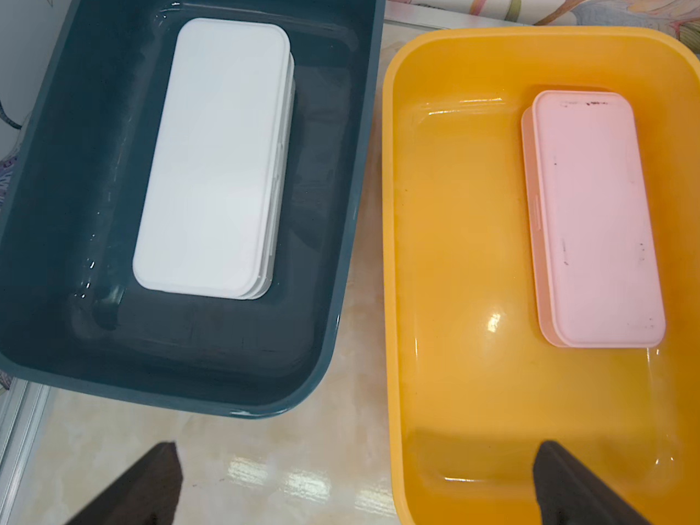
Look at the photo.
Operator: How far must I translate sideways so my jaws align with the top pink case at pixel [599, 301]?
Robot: My estimate is 184 millimeters right.
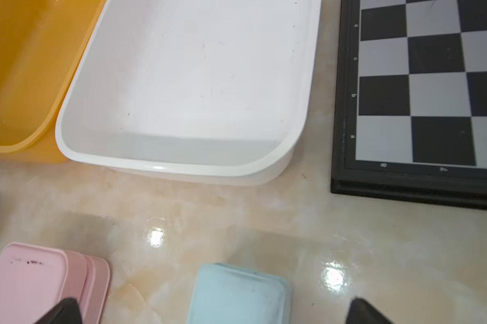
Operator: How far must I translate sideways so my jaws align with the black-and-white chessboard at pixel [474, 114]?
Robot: My estimate is 183 millimeters right.
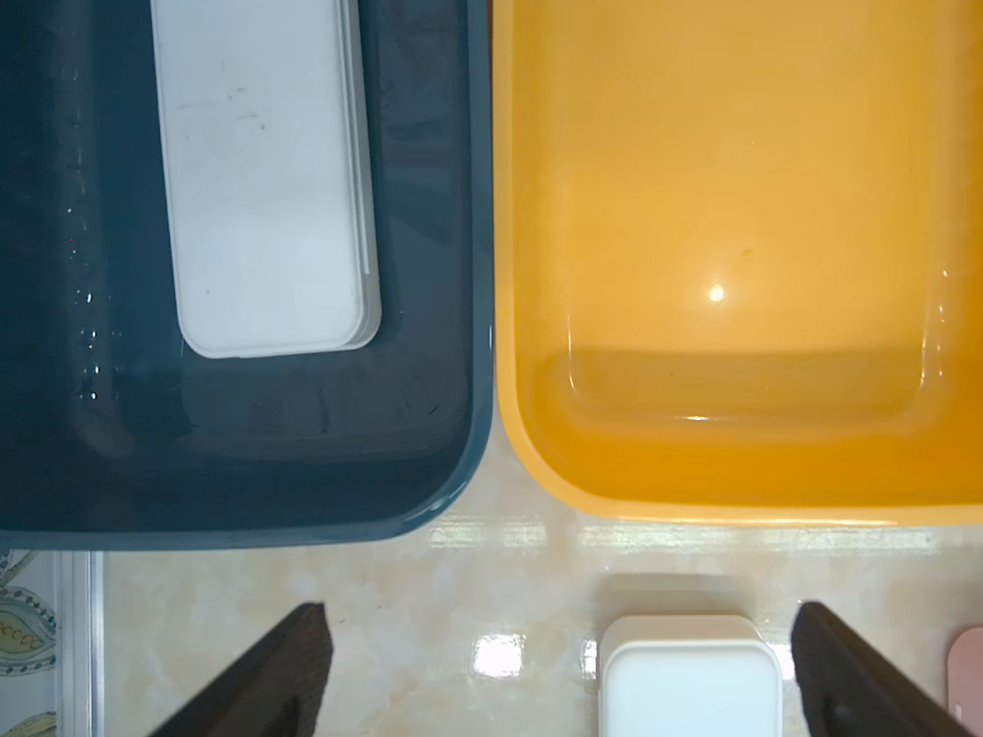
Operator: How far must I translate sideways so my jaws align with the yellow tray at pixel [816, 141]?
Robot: My estimate is 132 millimeters right.
